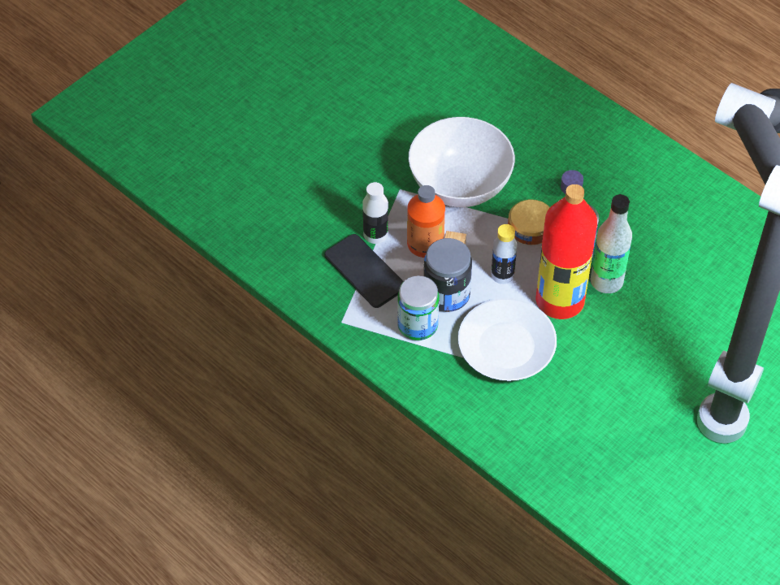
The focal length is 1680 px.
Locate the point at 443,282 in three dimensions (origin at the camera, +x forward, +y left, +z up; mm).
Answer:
(2931, -93, 18)

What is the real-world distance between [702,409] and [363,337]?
1.974ft

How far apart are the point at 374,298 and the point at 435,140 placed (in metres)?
0.360

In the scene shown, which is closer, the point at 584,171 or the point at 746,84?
the point at 584,171

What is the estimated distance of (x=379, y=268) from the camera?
305.7cm

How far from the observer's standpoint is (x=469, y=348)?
295.0 centimetres

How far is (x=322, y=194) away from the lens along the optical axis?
3166 millimetres

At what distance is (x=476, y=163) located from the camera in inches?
125.85

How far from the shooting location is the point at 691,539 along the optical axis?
2.753 m

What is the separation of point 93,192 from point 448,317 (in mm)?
1328

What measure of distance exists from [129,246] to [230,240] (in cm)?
87.5

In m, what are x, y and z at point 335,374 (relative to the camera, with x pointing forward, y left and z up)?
(3.719, 0.121, -0.182)

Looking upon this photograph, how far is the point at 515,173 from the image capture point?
319.3cm

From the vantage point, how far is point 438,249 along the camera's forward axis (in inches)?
115.89

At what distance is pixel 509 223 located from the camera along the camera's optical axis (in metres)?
3.086

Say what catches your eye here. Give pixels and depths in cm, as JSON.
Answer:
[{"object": "jar", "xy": [418, 308], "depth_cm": 289.2}, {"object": "bowl", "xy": [461, 160], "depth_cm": 320.2}]

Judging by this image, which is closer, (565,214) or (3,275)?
(565,214)

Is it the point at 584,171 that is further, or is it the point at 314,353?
the point at 314,353
